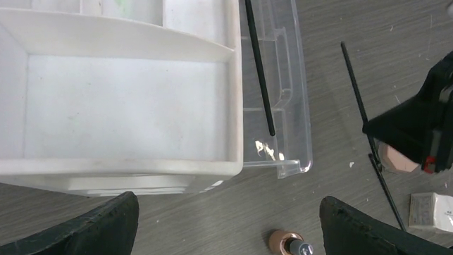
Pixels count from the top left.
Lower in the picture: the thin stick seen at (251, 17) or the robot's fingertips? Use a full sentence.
The robot's fingertips are lower in the picture.
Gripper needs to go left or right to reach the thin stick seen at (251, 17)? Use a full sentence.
With respect to the fingers, the thin stick seen at (251, 17) is located on the right.
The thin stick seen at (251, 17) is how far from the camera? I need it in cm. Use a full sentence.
From where the picture was taken, the thin stick seen at (251, 17) is about 33.9 centimeters away.
